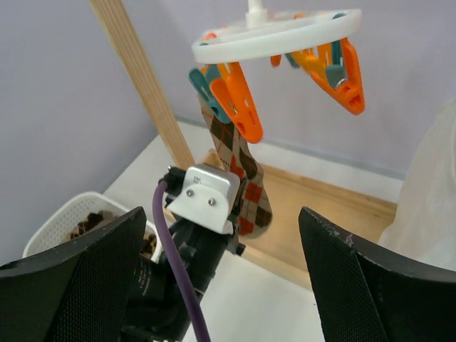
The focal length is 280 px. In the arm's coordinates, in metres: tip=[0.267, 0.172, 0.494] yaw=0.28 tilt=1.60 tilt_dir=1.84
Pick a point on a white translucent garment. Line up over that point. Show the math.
White translucent garment: at (431, 199)
Going straight down, the gripper lands: below the image
Error right in the image ≈ 0.228 m
Error up in the image ≈ 0.125 m
Image right, in the arm's axes = (cos(yaw), sin(yaw)) = (cos(0.28), sin(0.28)) = (0.961, 0.276)
Image up, in the arm's axes = (-sin(yaw), cos(yaw)) = (-0.276, 0.961)
Move = error right × image right + error up × image up = 0.228 × (0.961, 0.276) + 0.125 × (-0.276, 0.961) = (0.185, 0.183) m
Goal = tip + move = (0.267, 0.172) + (0.185, 0.183) = (0.452, 0.355) m
Distance to move = √(0.185² + 0.183²) = 0.260 m
Lined up already (within 0.02 m)? 0.260 ≥ 0.02, so no
